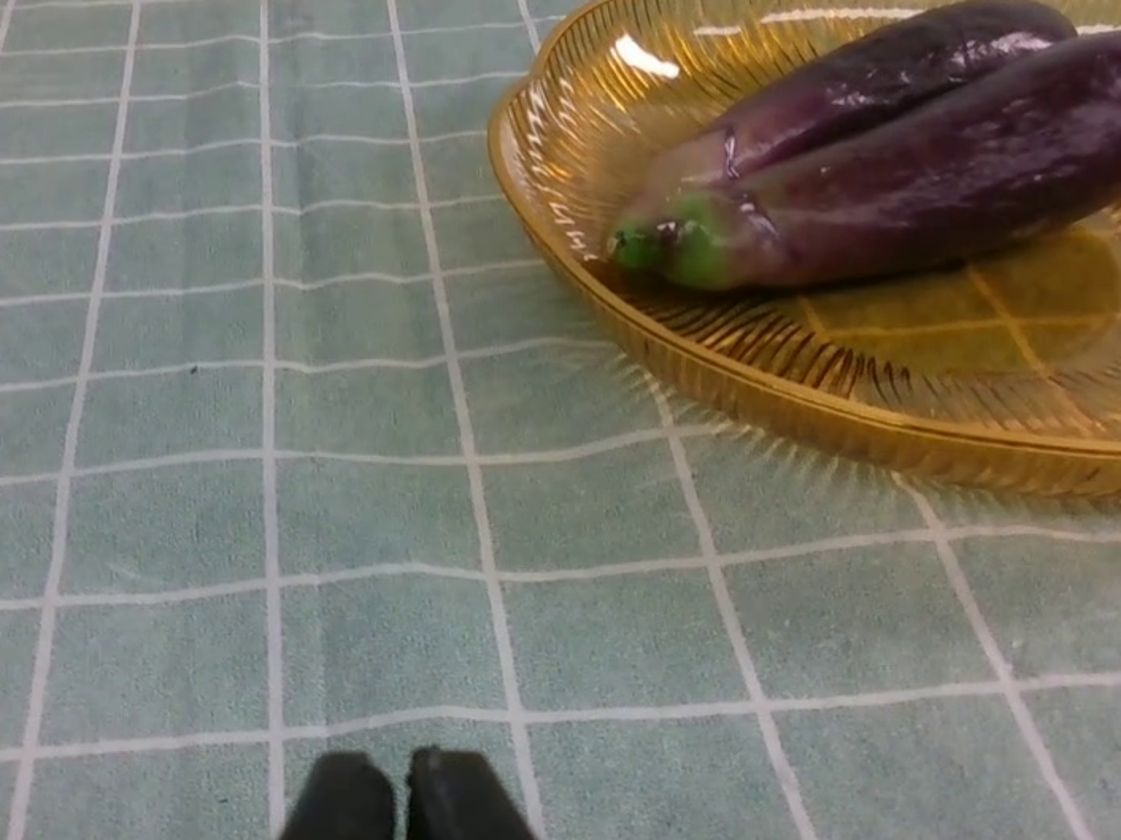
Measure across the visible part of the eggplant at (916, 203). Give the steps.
Physical span: about 3.9 cm
Endpoints: (886, 124), (941, 266)
Span in the image = sqrt((941 - 886)^2 + (266 - 124)^2) = 152 px
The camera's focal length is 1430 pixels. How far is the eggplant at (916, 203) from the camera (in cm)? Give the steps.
Depth = focal length * physical span / span in the image = 1430 * 3.9 / 152 = 36.7 cm
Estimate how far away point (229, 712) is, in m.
0.283
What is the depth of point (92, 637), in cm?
29.9
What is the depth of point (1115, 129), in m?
0.370
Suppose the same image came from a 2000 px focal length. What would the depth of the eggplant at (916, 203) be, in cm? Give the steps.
Depth = focal length * physical span / span in the image = 2000 * 3.9 / 152 = 51.3 cm
